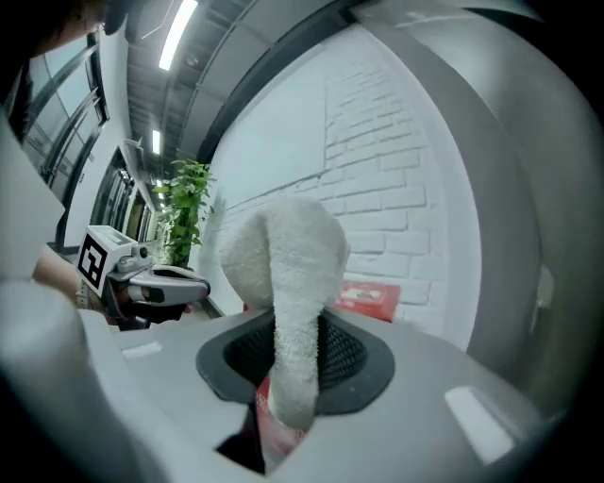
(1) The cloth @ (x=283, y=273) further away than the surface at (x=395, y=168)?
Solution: nope
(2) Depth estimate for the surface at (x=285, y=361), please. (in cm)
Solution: roughly 7.5 centimeters
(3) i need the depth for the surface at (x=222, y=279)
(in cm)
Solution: roughly 104.4 centimeters
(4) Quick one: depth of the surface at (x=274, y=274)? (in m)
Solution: roughly 0.087 meters
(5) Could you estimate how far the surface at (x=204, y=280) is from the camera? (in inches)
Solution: roughly 6.8 inches
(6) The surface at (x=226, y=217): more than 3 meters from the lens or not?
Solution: nope
